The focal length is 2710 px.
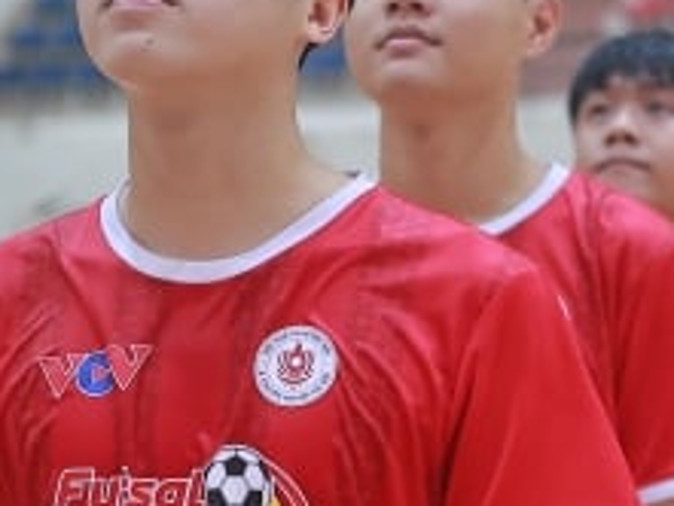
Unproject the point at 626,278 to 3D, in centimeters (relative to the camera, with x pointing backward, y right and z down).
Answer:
(-277, 30, 3)

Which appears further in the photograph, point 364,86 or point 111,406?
point 364,86

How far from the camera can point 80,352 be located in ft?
6.55

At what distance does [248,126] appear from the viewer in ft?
6.59

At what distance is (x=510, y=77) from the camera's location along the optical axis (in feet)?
9.15

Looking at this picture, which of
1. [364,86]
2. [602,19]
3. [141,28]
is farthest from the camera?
[602,19]

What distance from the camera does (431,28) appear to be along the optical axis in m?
2.69

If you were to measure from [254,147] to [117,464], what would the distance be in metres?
0.25

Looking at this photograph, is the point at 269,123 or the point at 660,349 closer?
the point at 269,123

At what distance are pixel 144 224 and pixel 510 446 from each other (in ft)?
1.08

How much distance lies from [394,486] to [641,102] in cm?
151

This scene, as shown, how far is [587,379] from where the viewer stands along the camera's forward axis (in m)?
1.99

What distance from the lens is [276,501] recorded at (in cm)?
192

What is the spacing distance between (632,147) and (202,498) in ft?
4.95

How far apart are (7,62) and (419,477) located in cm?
1870

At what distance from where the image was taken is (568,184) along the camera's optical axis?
2.86 m

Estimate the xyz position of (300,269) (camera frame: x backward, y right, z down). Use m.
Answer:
(-1.98, -0.03, 0.01)

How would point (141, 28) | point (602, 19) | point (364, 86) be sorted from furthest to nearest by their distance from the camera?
point (602, 19)
point (364, 86)
point (141, 28)

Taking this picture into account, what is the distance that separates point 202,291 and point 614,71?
1485 millimetres

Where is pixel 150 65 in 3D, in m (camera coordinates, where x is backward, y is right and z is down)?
(-1.91, -0.13, -0.13)

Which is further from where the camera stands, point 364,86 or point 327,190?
point 364,86

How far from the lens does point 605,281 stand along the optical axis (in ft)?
9.13

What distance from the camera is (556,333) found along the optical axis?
6.45 ft
